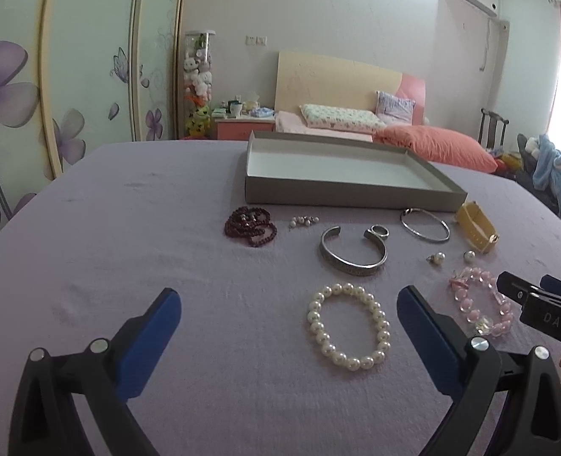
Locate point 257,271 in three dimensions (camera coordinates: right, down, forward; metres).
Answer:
(-0.019, 0.037, 0.217)

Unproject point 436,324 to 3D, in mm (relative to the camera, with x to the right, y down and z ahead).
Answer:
(55, 35, 76)

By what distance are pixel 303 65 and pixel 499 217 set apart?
2.073 meters

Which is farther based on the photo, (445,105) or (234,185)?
(445,105)

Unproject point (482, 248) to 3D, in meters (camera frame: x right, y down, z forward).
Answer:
(0.255, 0.029, 0.256)

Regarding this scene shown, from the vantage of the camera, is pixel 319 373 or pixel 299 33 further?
pixel 299 33

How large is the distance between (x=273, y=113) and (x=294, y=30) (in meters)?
0.802

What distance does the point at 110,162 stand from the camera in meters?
0.392

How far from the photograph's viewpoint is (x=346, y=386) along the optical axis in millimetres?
137

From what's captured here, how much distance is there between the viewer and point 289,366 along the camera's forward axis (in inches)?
5.85

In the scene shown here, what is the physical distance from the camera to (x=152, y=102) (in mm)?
1491

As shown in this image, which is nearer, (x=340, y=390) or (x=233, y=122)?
(x=340, y=390)

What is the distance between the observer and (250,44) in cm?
180.0

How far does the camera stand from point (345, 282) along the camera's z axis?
0.214 meters

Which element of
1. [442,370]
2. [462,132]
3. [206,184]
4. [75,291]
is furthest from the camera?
[462,132]

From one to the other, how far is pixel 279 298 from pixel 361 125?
1.900 metres

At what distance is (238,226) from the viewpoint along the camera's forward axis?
25.7 cm

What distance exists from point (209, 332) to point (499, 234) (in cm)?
41.6

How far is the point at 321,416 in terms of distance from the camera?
121 mm

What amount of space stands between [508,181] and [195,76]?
82.19 inches

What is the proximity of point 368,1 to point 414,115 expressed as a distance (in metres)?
1.222

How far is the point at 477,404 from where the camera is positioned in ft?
0.127

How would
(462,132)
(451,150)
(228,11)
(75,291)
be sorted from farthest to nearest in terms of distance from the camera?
(462,132) → (228,11) → (451,150) → (75,291)
